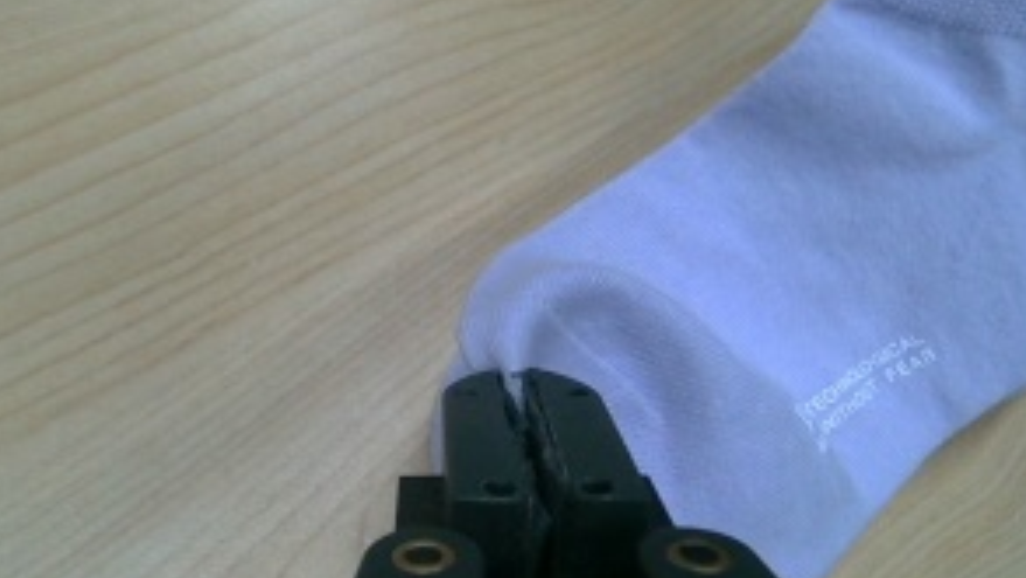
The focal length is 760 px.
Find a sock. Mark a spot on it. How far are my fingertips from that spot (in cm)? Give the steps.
Where the fingertips would meet: pixel (499, 443), depth ≈ 11.4 cm
Sock: pixel (863, 260), depth ≈ 16.4 cm
Forward = object depth − fingertip depth = 16.4 − 11.4 = 5.0 cm
Right of the fingertips ≈ 8.4 cm
Down from the fingertips ≈ -3.6 cm
Distance = √(forward² + right² + down²) = √(5.0² + 8.4² + (-3.6)²) = 10.4 cm
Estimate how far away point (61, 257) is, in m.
0.161
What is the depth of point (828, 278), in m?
0.165
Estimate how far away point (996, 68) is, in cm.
14.8
